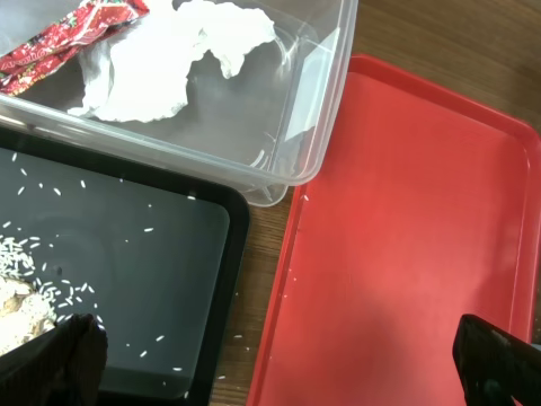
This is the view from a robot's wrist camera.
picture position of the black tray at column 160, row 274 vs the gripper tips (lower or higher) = higher
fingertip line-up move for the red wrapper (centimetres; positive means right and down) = -19.6, -4.2
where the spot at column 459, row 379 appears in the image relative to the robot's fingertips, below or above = below
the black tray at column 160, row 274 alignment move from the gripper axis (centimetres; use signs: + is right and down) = -9.9, 11.3
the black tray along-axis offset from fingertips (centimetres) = 17.5
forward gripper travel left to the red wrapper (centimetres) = 20.8
